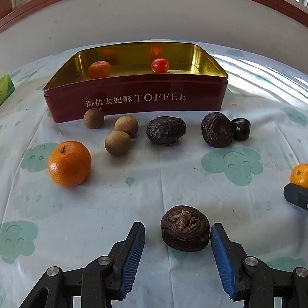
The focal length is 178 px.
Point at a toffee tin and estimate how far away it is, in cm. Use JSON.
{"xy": [135, 99], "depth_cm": 18.9}
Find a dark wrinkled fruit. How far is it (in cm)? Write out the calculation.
Position in the image: (185, 227)
Edge pixels: (185, 205), (185, 252)
Size in the image = 252 - 205 = 47 px
True size: about 3.2 cm
Distance = focal length * true size / size in the image = 178 * 3.2 / 47 = 12.1 cm
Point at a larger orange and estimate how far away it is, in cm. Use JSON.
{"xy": [69, 163], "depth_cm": 12.4}
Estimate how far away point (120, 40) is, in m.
0.49
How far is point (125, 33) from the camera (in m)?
0.47
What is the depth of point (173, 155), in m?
0.17
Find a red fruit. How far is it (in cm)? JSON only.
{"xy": [160, 65], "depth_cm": 25.3}
